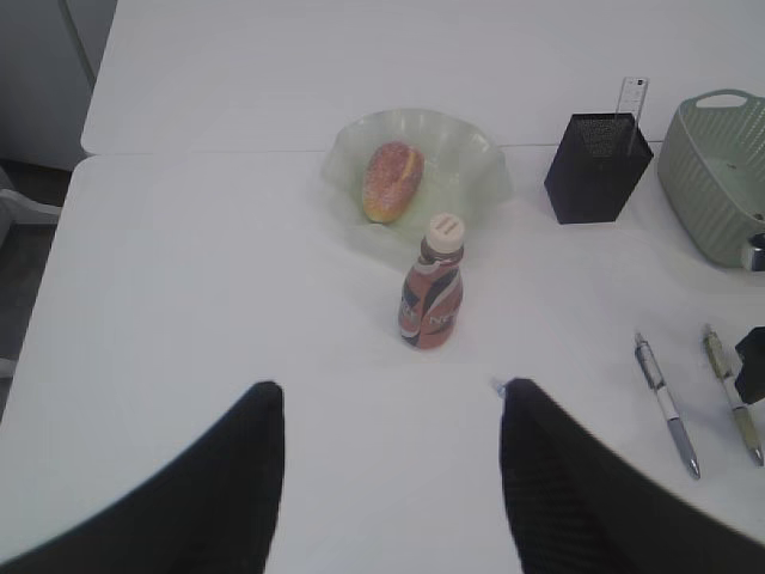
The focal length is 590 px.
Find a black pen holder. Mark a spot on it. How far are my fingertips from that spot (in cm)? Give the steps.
Where the fingertips would meet: pixel (394, 422), depth ≈ 12.0 cm
Black pen holder: pixel (604, 156), depth ≈ 64.6 cm
Forward = object depth - fingertip depth = 64.6 - 12.0 = 52.6 cm
Right of the fingertips ≈ 23.9 cm
Down from the fingertips ≈ -15.4 cm
Straight-line distance = √(forward² + right² + down²) = √(52.6² + 23.9² + (-15.4)²) = 59.8 cm
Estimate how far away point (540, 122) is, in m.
0.814
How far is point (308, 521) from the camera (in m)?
0.498
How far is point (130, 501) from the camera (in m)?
0.077
